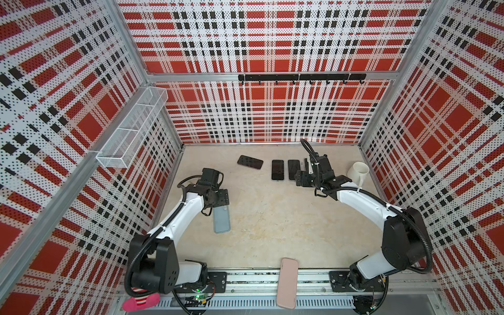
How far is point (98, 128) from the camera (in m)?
0.675
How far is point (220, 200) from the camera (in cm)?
78.4
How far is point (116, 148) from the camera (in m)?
0.699
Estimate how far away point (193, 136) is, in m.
1.235
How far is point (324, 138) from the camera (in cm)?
126.4
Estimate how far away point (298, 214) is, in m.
0.937
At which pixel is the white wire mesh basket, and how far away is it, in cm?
(127, 139), 72.8 cm
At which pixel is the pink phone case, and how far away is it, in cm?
(288, 272), 75.9 cm
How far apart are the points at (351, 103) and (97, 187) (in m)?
1.198
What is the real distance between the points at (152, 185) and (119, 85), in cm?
47.4
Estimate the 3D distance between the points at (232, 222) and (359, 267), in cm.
54.2
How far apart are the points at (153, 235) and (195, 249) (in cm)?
46.2
